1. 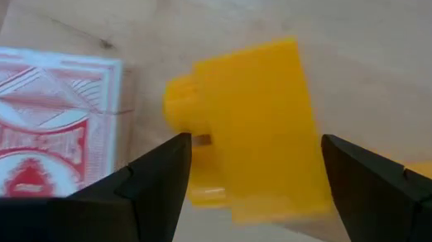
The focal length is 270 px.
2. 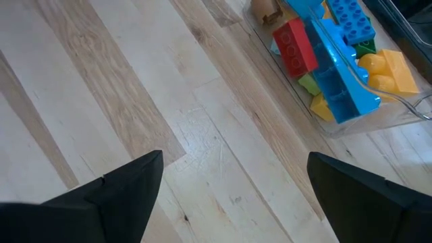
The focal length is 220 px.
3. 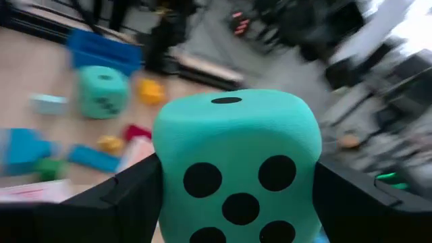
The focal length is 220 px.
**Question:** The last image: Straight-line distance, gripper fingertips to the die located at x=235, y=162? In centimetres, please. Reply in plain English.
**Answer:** Distance from the claw tips to the die located at x=235, y=162 is estimated at 2.3 centimeters.

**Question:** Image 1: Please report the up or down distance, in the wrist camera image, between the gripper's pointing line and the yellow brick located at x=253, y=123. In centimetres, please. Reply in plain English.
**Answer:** In the wrist camera image, the vertical offset of the yellow brick located at x=253, y=123 from the gripper's pointing line is 1.2 centimeters up.

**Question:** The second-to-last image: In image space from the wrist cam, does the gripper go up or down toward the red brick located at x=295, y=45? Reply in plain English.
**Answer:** For the fingers to point right at the red brick located at x=295, y=45, the wrist-cam view says move up.

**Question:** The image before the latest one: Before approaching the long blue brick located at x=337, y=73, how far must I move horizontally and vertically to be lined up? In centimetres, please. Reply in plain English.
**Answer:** To aim the arm at the long blue brick located at x=337, y=73, jog it 13.1 centimeters to the right and 2.0 centimeters up.

